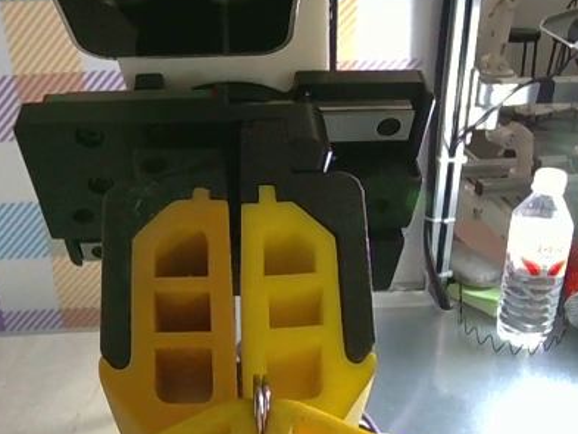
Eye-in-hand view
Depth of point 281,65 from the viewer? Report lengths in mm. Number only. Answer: 162
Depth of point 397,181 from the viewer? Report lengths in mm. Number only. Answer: 160
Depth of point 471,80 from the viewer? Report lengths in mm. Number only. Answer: 733
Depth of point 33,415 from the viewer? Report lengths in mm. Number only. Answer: 636
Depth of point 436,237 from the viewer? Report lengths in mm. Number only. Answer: 823
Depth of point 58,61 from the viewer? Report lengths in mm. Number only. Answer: 708
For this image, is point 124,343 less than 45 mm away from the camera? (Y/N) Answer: N
